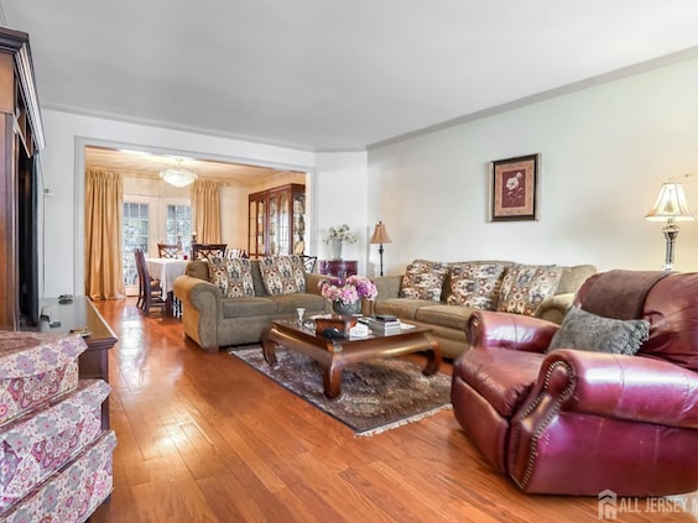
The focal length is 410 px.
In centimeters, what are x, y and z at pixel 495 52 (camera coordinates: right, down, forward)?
(108, -155, 308)

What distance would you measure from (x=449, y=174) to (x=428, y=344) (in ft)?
8.22

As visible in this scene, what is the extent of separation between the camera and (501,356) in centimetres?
214

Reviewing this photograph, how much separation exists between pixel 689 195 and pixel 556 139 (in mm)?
1155

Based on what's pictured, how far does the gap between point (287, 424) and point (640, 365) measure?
1721mm

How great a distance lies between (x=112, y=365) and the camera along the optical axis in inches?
133

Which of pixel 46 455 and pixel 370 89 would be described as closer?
pixel 46 455

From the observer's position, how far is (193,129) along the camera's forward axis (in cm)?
500

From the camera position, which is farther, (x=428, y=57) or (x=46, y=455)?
(x=428, y=57)

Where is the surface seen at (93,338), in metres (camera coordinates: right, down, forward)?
(-1.09, 0.33, 1.70)

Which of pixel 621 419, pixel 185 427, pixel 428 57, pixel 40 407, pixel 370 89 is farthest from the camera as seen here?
pixel 370 89

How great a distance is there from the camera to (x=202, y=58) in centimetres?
312

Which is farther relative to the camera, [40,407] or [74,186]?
[74,186]

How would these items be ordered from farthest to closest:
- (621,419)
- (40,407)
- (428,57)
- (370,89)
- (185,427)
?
(370,89) → (428,57) → (185,427) → (621,419) → (40,407)

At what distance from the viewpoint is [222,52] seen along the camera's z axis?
119 inches

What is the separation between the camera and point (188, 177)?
6156mm

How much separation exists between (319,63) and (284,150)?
2.69m

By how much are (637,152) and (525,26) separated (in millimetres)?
1501

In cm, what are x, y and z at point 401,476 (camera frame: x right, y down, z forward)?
(23, 97, 185)

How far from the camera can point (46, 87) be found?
146 inches

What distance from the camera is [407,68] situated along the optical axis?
3.34 m

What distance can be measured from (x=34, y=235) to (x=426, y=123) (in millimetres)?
4093

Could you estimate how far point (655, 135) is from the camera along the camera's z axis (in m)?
3.30
